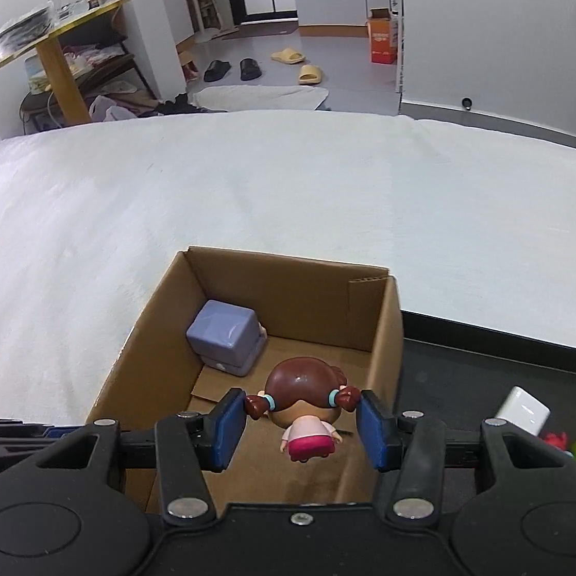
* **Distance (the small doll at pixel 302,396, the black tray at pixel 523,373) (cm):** 23.3
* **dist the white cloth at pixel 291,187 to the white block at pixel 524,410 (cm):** 35.2
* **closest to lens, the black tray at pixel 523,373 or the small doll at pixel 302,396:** small doll
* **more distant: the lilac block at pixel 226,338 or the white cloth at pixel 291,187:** white cloth
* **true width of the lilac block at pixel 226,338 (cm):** 5.7
